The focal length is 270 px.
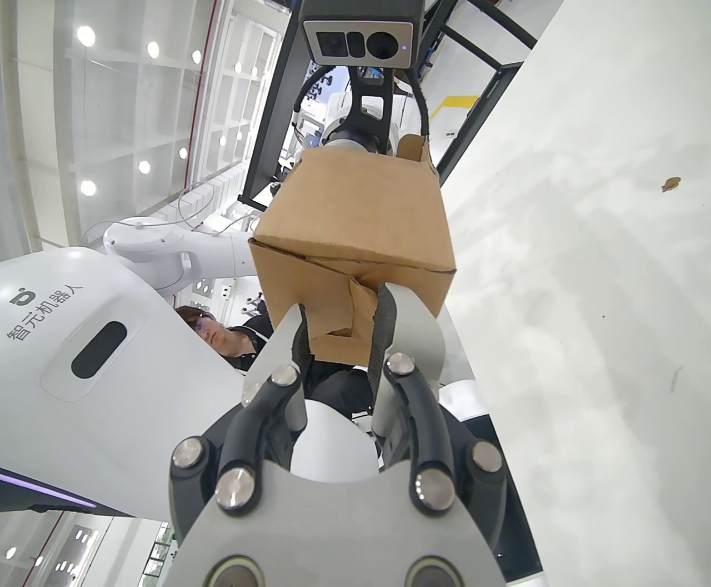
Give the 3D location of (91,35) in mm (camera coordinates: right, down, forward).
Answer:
(-2627, -2834, 2509)

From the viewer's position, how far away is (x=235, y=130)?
511.7 cm

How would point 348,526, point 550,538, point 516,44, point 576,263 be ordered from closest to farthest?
1. point 348,526
2. point 550,538
3. point 576,263
4. point 516,44

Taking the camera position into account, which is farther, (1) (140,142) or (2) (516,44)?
(1) (140,142)

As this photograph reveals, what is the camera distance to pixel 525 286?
0.289 m

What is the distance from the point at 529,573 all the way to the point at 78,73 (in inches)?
186.65

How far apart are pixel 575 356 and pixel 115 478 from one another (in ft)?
1.440

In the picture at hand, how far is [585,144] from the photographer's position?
0.893 ft

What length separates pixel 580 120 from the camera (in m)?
0.286

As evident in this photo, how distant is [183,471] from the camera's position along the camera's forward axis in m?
0.063

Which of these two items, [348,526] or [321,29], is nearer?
[348,526]

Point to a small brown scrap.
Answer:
(672, 183)

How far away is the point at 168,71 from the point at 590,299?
5.442 meters

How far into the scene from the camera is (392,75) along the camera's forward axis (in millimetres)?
173

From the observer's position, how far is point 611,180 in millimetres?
233

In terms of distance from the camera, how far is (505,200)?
0.369 m

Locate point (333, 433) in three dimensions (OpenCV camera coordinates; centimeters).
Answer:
(-1.0, 20.4, 40.8)

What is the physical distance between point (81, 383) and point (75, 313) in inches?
2.69
